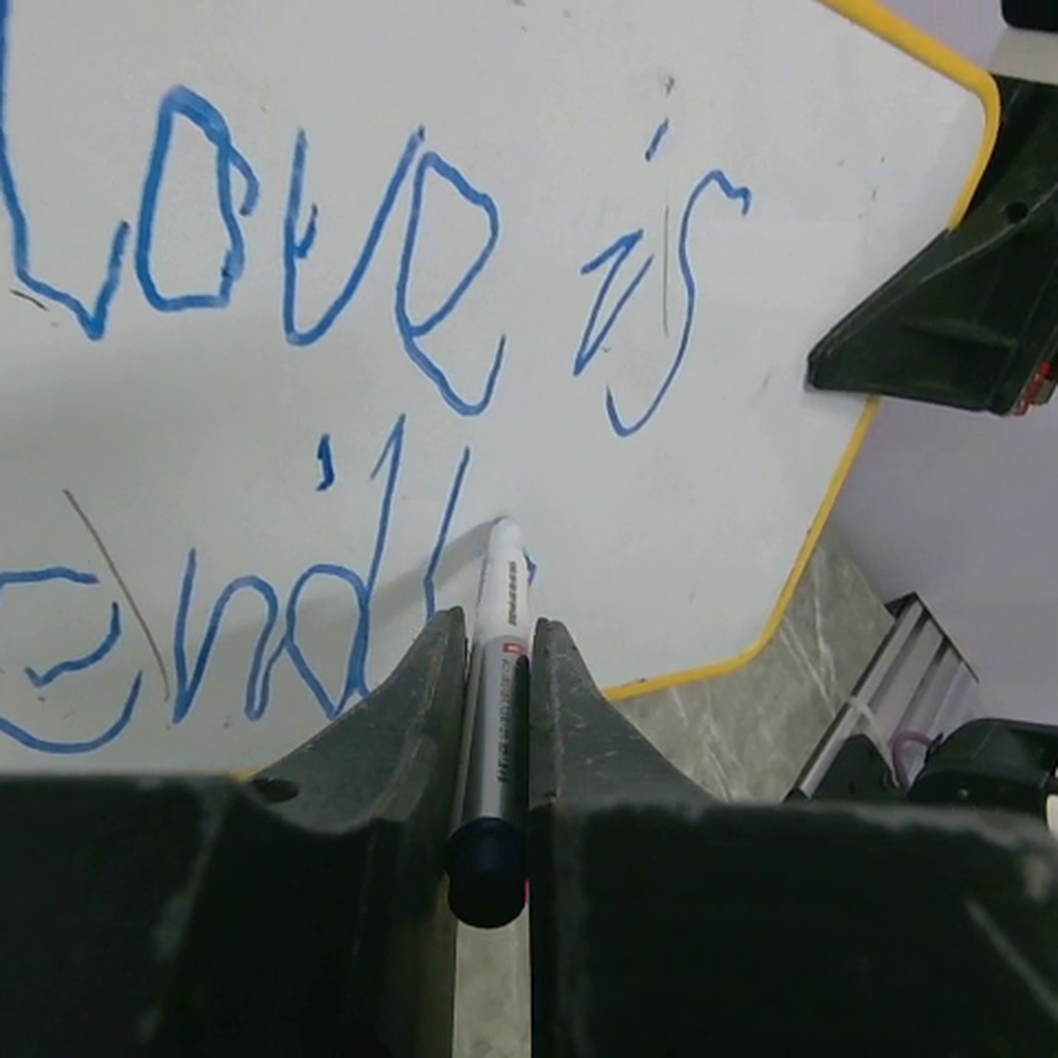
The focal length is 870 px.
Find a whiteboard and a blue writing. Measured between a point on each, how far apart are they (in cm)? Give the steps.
Whiteboard: pixel (245, 298), depth ≈ 15.6 cm
Blue writing: pixel (186, 104), depth ≈ 13.6 cm
Offset in the image plane ≈ 2.6 cm
Depth offset = 15.6 - 13.6 = 2.0 cm
Distance = √(offset in the image plane² + depth offset²) = √(2.6² + 2.0²) = 3.3 cm
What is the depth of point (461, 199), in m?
0.172
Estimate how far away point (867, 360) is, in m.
0.269
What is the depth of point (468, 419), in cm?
19.9
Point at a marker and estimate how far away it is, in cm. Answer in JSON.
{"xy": [490, 810], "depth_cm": 9.4}
